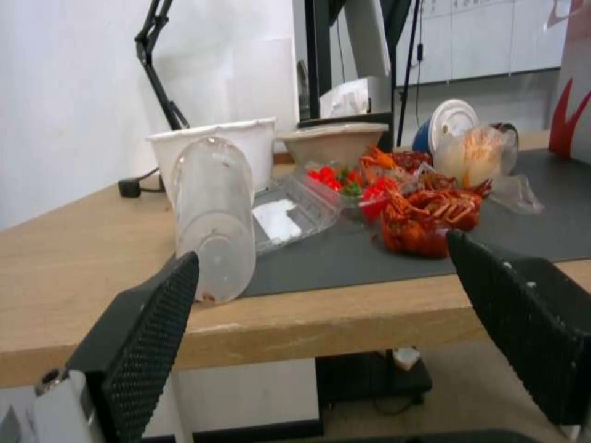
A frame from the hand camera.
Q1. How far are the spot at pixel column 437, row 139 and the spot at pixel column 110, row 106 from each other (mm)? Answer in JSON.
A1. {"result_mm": 812}

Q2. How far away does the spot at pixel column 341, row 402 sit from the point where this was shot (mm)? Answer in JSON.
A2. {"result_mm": 1155}

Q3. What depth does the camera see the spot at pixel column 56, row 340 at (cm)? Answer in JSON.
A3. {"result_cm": 20.9}

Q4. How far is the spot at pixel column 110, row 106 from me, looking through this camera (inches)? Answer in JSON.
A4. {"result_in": 31.5}

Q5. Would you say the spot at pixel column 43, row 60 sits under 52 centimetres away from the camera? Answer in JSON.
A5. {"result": false}

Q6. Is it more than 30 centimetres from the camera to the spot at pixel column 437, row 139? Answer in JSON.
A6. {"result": true}

